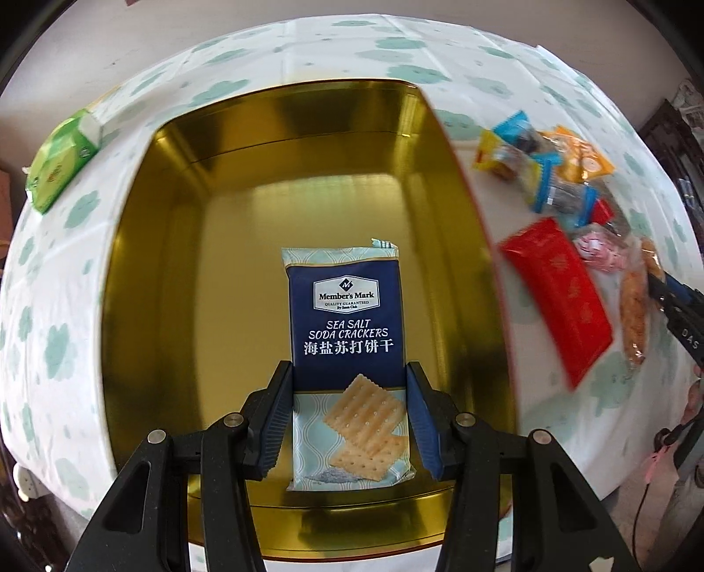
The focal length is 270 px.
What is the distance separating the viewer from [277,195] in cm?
16.0

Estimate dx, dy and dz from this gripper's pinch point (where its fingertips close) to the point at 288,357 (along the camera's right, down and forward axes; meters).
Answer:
(-0.032, -0.005, 0.005)

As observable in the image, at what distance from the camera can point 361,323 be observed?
0.11 meters

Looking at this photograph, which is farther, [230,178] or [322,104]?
[230,178]

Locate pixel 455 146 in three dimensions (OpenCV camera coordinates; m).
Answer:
(0.081, -0.117, 0.173)

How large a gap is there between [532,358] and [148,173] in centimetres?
26.1

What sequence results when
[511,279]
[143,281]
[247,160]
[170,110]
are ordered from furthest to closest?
[170,110], [247,160], [511,279], [143,281]

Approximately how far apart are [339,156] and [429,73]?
0.17 meters

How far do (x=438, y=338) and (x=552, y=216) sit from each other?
138 mm

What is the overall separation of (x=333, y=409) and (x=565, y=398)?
0.15 metres

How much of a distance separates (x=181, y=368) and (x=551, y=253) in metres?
0.24

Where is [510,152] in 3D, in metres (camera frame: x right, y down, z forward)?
(0.112, -0.102, 0.145)

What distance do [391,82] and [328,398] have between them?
17.7cm

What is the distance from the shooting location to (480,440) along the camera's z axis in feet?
0.21

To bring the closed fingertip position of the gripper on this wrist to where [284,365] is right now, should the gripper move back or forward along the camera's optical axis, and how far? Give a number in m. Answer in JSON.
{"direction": "back", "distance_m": 0.021}

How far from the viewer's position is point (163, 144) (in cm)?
12.6

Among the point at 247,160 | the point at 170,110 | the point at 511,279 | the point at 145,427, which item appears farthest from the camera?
the point at 170,110

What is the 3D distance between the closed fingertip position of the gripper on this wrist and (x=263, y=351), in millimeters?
46

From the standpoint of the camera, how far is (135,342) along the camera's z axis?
11.1 cm

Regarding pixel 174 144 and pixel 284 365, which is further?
pixel 174 144

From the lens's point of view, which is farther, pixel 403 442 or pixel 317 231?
pixel 317 231

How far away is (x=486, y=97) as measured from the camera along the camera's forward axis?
19.6cm

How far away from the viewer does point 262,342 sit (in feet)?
0.45

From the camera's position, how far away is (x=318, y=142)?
170 millimetres

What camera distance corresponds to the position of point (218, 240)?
0.498 ft

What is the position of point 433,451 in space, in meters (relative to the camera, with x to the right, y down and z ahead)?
(0.026, 0.047, 0.072)

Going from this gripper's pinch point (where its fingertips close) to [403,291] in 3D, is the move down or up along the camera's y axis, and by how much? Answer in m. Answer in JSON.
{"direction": "up", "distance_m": 0.039}
